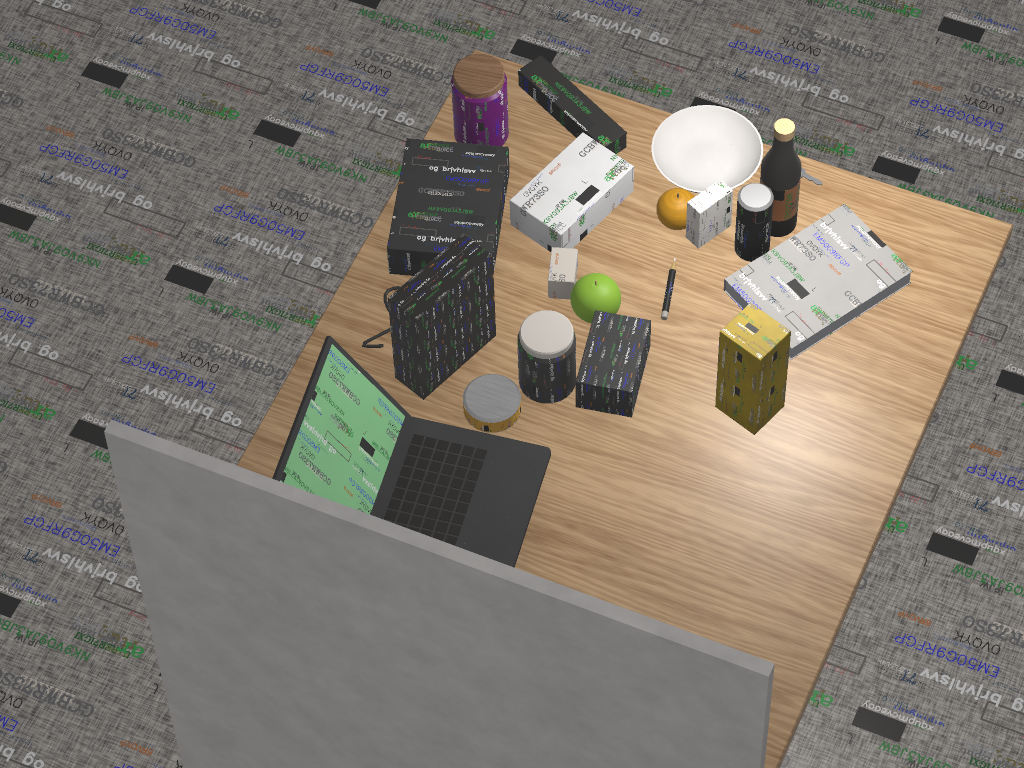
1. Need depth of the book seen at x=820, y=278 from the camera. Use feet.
15.5
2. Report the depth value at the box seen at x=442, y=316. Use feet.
14.9
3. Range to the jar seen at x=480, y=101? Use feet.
15.7
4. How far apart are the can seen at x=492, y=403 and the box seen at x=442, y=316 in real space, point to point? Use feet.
0.5
